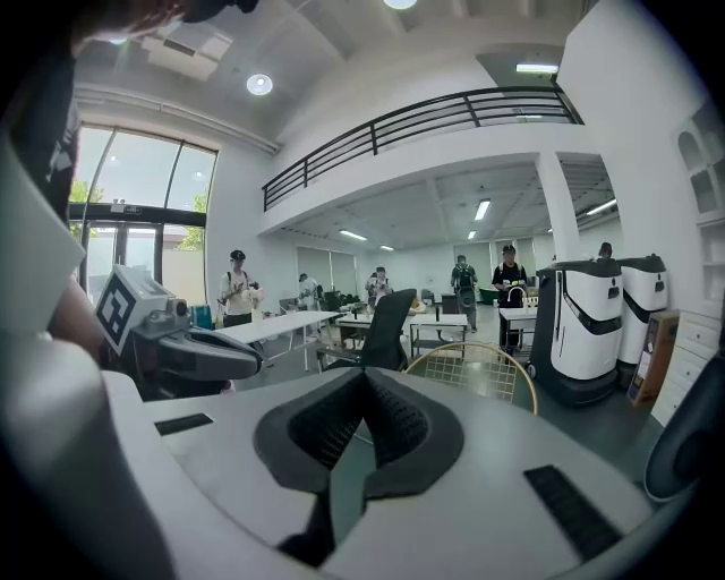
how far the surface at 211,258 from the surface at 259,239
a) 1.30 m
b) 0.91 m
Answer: a) 1.30 m
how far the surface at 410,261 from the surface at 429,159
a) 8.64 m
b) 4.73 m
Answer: b) 4.73 m
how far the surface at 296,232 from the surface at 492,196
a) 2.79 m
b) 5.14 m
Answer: b) 5.14 m
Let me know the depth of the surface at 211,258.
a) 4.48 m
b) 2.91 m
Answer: b) 2.91 m
